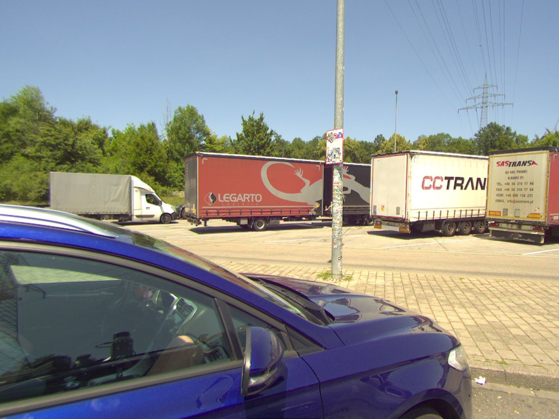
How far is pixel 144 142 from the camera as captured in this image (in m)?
37.4

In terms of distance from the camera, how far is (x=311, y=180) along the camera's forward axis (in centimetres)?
2069

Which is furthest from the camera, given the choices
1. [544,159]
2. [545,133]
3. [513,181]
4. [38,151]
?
[545,133]

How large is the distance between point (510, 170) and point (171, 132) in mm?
40079

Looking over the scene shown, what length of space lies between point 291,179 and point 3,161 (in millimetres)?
37725

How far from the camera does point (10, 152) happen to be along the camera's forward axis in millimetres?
45871

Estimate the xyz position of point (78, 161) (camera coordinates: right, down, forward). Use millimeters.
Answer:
(-21318, -4940, 37439)

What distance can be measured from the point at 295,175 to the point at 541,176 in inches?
462

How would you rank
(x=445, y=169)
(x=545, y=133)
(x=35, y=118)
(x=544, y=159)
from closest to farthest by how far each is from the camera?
(x=544, y=159)
(x=445, y=169)
(x=545, y=133)
(x=35, y=118)

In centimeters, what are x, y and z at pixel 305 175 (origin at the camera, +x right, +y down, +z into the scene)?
(158, -195, 2049)

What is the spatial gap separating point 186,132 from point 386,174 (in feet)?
97.4

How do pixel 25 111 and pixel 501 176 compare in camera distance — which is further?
pixel 25 111

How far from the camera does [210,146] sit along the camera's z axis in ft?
138

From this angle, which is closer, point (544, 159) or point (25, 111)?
point (544, 159)

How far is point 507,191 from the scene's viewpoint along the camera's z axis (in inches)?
595

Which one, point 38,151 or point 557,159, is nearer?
point 557,159

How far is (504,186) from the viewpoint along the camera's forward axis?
50.0ft

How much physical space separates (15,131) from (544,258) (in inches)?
2102

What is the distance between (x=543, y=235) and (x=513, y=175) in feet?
15.1

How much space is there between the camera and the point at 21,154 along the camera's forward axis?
4163 cm

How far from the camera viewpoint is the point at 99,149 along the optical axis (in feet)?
138

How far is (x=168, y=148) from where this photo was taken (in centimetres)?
4545

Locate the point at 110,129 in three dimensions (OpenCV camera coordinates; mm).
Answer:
(-21713, -9892, 45141)
